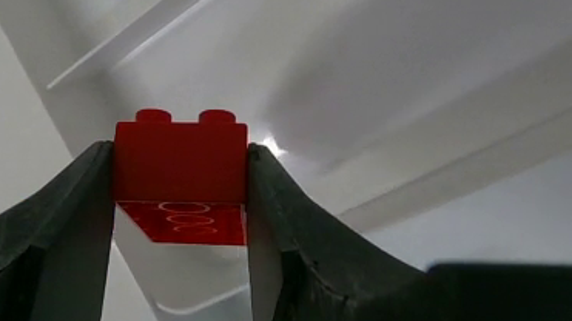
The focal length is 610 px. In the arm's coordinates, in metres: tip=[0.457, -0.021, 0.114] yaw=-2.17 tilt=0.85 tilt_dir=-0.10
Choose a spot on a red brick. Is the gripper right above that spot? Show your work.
Red brick: at (181, 178)
Going straight down, the gripper lands at: (179, 158)
Offset right in the picture ≈ 0.005 m
Offset up in the picture ≈ -0.002 m
Picture right, in the arm's axes = (cos(yaw), sin(yaw)) = (cos(-2.17), sin(-2.17)) = (-0.564, -0.826)
Picture up, in the arm's axes = (-sin(yaw), cos(yaw)) = (0.826, -0.564)
Move = offset right · picture right + offset up · picture up = 0.005 · (-0.564, -0.826) + (-0.002) · (0.826, -0.564) = (-0.004, -0.003) m
Target = tip + move = (0.457, -0.021) + (-0.004, -0.003) = (0.453, -0.024) m
Distance to move = √((-0.004)² + (-0.003)²) = 0.005 m
Lined up (within 0.02 m)? 0.005 < 0.02, so yes
